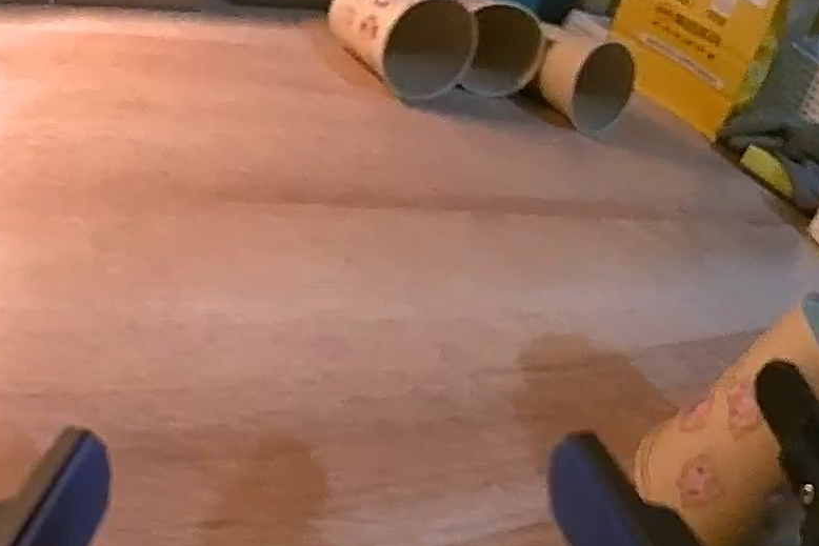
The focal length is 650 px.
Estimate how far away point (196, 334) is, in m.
0.21
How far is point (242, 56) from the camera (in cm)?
39.0
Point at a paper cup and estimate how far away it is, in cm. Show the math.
Position in the image: (423, 31)
Endpoints: (330, 27), (471, 58)
Span in the image = √((471 − 330)² + (58 − 27)²) = 144 px
Physical span ≈ 9.7 cm
Distance = focal length × physical span ÷ span in the image = 650 × 9.7 ÷ 144 = 43.8 cm
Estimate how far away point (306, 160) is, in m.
0.31
